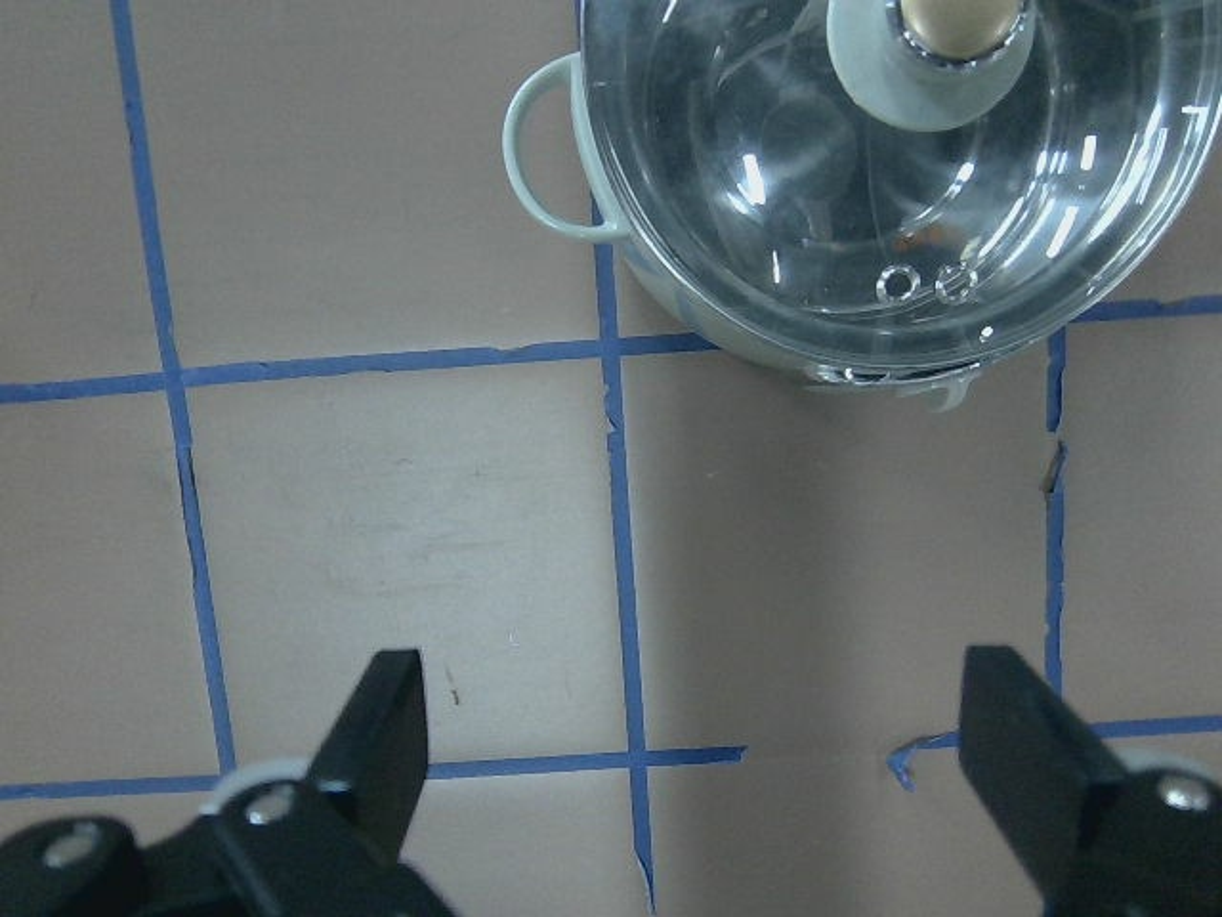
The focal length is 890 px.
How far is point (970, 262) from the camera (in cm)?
39.5
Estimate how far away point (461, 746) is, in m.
0.514
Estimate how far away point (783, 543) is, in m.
0.494
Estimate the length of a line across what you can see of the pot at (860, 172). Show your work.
True size ≈ 24.9 cm
Edges: (522, 204), (1184, 204)
Size in the image = 1184 - 522 = 662 px
